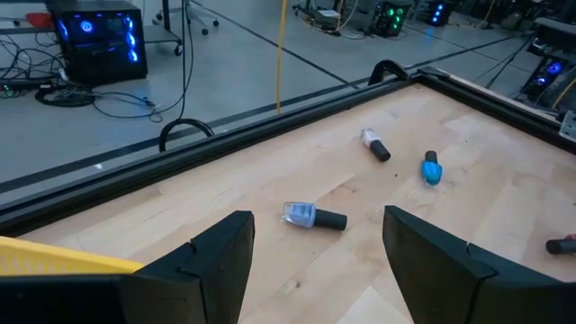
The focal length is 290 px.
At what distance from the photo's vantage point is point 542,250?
0.316 meters

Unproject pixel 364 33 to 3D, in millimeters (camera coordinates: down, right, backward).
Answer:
(-2032, 1154, -4493)

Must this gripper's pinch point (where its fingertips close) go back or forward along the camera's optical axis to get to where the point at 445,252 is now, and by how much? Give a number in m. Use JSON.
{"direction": "back", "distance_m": 0.040}

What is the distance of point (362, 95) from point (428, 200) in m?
0.240

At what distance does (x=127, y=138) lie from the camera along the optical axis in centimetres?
165.0

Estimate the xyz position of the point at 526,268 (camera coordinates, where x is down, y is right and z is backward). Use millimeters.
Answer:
(22, 51, -63)

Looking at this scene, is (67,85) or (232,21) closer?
(67,85)

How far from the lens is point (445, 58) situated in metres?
4.026

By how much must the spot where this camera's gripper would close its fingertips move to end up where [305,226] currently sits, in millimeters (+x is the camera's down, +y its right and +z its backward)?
(40, 4, -172)

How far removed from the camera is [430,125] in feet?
1.662

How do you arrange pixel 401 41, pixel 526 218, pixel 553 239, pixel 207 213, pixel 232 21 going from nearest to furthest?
pixel 207 213 < pixel 553 239 < pixel 526 218 < pixel 232 21 < pixel 401 41

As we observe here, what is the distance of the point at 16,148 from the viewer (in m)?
1.443

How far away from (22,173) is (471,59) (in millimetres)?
5034

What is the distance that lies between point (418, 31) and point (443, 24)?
0.684 m

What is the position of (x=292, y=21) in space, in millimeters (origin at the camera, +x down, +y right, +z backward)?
(-2151, 38, -4342)

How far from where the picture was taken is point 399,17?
14.484 feet

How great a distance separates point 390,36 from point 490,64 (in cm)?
149.2

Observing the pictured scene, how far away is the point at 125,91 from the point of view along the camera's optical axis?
2.027 metres

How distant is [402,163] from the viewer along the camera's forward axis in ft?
1.312

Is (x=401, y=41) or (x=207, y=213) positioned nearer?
(x=207, y=213)

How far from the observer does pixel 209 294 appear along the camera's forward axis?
2.52 inches

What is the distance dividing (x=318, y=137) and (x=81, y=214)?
28.5cm

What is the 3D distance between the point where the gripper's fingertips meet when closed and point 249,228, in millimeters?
28

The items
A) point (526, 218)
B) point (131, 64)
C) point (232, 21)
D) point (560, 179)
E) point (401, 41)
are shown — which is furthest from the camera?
point (401, 41)

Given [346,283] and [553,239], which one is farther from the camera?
[553,239]

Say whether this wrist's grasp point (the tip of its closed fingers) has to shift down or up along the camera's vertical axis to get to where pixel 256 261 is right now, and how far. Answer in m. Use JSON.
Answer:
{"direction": "down", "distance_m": 0.062}

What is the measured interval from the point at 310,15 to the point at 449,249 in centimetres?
488.5
